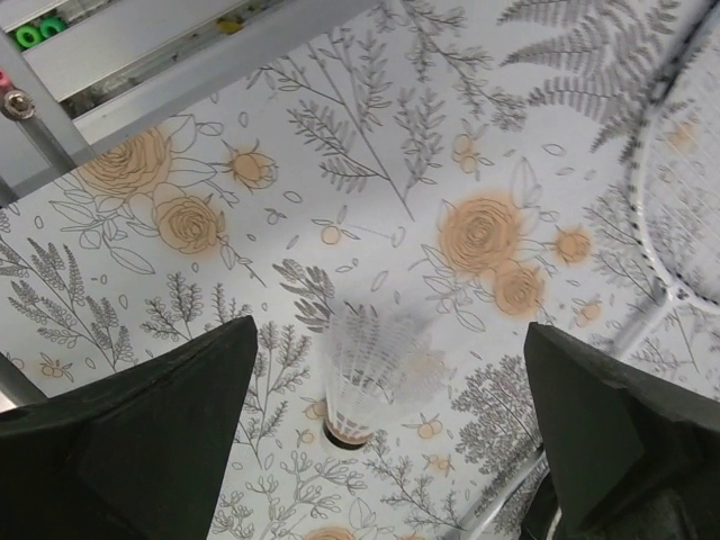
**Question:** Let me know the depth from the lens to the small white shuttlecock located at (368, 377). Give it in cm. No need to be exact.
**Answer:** The camera is 27 cm from the small white shuttlecock located at (368, 377).

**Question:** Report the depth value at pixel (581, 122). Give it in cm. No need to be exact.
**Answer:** Approximately 23 cm.

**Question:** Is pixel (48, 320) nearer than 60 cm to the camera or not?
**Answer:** Yes

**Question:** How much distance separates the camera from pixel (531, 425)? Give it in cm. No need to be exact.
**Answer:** Roughly 30 cm from the viewpoint.

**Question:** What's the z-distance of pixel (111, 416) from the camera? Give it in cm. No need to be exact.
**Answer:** Somewhere near 8 cm.

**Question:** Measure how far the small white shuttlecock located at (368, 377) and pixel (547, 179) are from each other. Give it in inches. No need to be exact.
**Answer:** Looks like 6 in.

